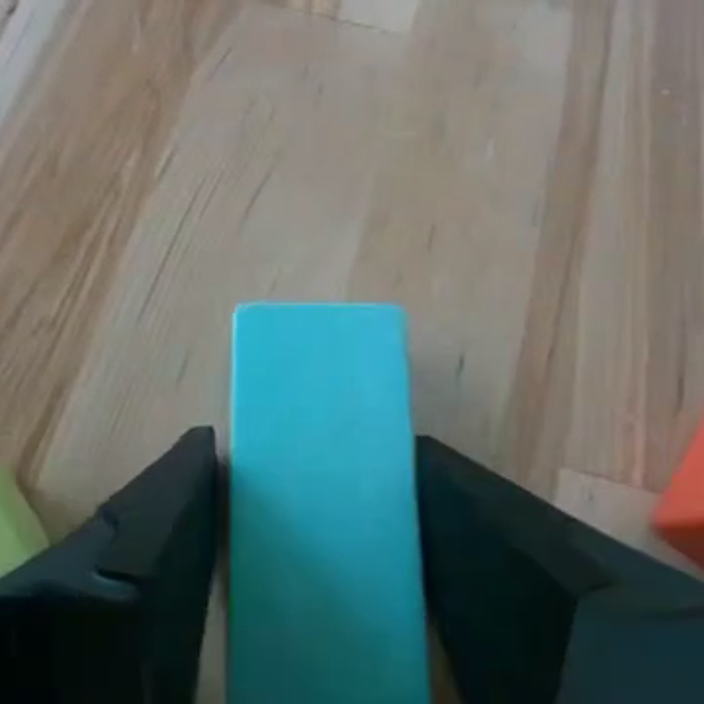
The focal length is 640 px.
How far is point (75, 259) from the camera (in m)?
0.12
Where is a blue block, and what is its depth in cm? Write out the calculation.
Pixel: (329, 607)
Edge pixels: (231, 503), (415, 503)
Size in the image = 415 − 231 = 184 px
Physical size ≈ 2.6 cm
Distance from the camera = focal length × physical size / size in the image = 640 × 2.6 / 184 = 9.0 cm
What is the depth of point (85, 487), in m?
0.11
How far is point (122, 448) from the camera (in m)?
0.11
